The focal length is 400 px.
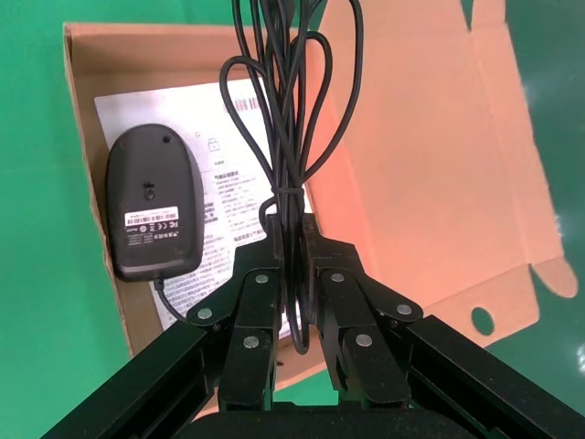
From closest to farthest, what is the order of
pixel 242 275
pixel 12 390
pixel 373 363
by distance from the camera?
pixel 373 363 → pixel 242 275 → pixel 12 390

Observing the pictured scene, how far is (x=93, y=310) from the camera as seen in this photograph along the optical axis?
26.5cm

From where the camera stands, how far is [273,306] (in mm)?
102

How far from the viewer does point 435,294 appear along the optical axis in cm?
34.2

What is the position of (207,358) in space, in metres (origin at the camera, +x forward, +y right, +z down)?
(0.094, -0.020, 0.033)

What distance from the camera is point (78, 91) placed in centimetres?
27.3

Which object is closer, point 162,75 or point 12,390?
point 12,390

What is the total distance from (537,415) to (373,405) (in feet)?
0.10

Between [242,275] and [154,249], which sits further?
[154,249]

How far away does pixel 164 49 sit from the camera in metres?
0.28

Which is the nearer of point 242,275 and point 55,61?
point 242,275

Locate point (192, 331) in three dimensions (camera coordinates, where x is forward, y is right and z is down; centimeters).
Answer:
(9.3, -2.4, 2.7)

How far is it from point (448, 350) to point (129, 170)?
9.13 inches

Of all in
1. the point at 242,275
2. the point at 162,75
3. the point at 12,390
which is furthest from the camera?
the point at 162,75

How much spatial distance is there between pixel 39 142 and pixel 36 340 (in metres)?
0.13

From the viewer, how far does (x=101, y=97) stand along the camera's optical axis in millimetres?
282

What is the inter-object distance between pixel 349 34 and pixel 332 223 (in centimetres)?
16.1

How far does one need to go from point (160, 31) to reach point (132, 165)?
0.292ft

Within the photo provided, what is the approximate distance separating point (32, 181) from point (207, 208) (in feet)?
0.41

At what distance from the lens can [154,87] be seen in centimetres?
30.6

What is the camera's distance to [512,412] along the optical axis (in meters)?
0.07

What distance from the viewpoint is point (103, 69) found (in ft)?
0.91

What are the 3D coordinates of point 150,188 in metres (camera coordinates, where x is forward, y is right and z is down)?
(0.265, -0.096, -0.021)
